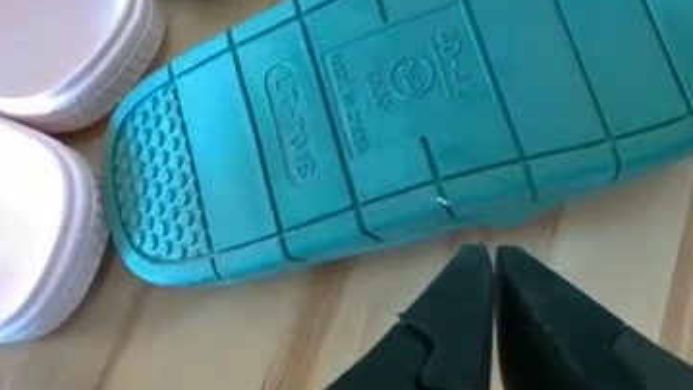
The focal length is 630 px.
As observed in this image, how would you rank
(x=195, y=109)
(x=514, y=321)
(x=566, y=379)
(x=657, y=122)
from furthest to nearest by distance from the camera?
(x=195, y=109) → (x=657, y=122) → (x=514, y=321) → (x=566, y=379)

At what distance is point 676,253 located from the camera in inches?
8.43

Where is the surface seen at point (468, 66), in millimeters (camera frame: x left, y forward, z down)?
(-35, 176, -37)

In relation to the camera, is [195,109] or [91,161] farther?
[91,161]

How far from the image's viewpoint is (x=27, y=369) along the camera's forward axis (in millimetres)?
232

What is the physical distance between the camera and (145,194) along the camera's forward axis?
20.1cm

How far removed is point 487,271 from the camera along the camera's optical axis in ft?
0.300

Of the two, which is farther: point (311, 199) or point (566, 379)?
point (311, 199)

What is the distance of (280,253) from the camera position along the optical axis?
0.603 ft

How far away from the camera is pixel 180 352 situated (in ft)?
0.749

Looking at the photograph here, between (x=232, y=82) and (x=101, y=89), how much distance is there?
7.0 centimetres

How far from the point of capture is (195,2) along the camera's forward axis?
0.259 meters

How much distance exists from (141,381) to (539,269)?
0.574 feet

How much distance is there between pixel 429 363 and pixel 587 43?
0.135 meters

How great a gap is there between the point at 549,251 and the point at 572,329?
0.157 m

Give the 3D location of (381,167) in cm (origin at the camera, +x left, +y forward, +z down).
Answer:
(-1.0, 17.9, -0.8)

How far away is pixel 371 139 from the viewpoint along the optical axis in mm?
181

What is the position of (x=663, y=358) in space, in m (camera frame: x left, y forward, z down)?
(-0.034, 0.063, 0.017)

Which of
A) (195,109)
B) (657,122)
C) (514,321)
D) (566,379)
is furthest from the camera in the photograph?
(195,109)

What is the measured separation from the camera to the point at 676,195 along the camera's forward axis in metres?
0.218

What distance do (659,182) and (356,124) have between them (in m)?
0.121

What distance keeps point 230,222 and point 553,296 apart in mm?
124

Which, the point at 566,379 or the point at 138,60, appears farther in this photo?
the point at 138,60
